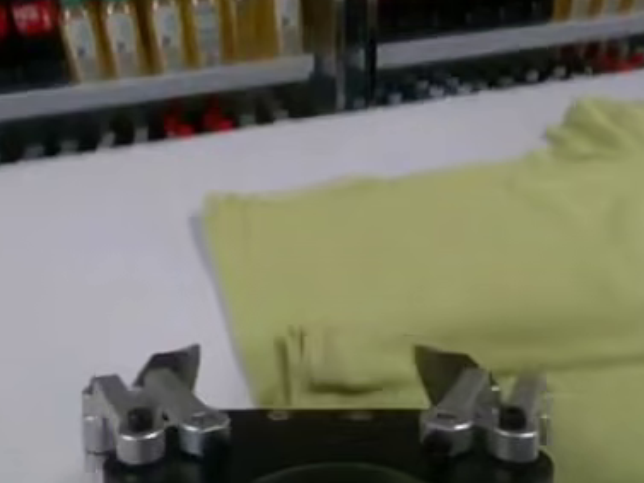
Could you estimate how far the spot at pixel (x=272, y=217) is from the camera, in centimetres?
38.2 centimetres

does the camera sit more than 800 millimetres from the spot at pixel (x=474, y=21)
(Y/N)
Y

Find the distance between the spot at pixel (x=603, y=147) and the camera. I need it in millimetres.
462 millimetres

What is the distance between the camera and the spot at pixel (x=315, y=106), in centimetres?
108.1 centimetres

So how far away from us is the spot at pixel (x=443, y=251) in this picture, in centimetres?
35.1 centimetres

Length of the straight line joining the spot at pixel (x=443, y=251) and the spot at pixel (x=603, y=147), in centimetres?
20.4 centimetres

